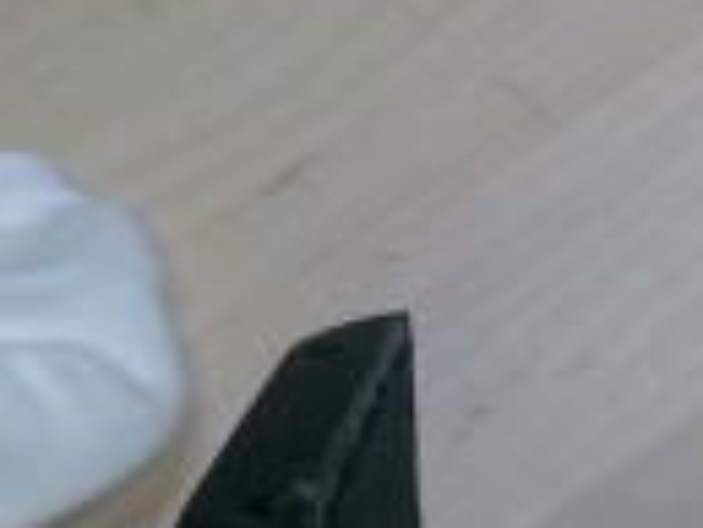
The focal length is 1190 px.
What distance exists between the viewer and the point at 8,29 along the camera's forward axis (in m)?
0.252

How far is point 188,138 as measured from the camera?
0.231m

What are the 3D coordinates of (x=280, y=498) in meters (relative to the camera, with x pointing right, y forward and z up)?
(-0.004, 0.074, -0.014)

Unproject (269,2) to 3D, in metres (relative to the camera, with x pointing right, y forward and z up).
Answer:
(-0.015, 0.247, 0.052)

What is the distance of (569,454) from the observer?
0.187 metres

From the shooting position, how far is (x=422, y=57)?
0.235 meters

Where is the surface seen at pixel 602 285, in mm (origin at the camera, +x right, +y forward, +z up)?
(44, 203, -4)

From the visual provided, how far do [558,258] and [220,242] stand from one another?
0.196 ft

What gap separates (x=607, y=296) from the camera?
0.661 feet

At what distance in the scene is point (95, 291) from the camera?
0.663ft

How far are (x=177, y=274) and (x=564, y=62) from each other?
0.083 meters

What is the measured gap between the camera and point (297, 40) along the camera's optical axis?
9.49 inches

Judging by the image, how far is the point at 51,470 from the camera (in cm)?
18.8

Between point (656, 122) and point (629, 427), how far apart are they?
0.064 metres

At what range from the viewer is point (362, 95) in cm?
23.2

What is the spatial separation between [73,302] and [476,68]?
87 mm
